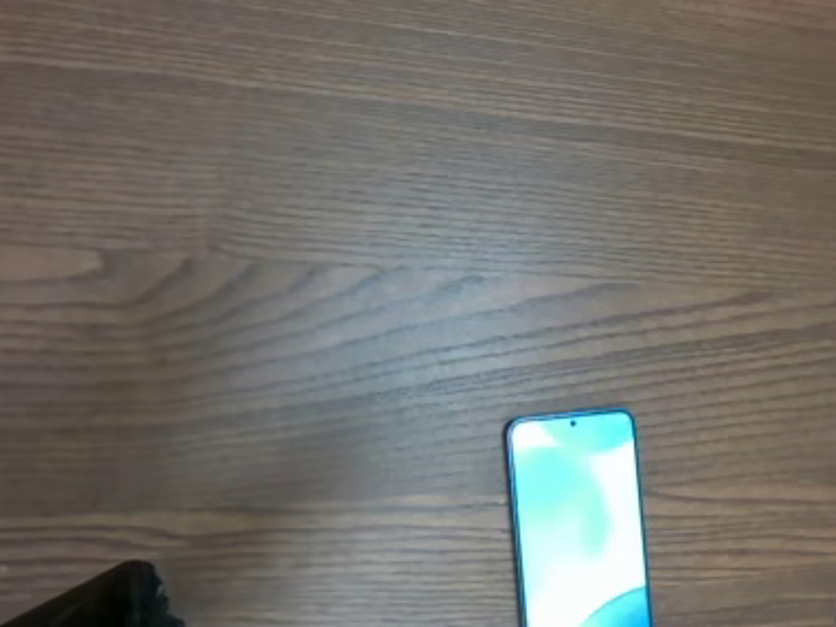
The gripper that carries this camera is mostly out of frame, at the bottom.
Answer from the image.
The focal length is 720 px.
> Does aligning the hand with the phone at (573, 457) involve moving right? Return a boolean.
True
> How far must you still advance to be level with the phone?
25.9 centimetres.
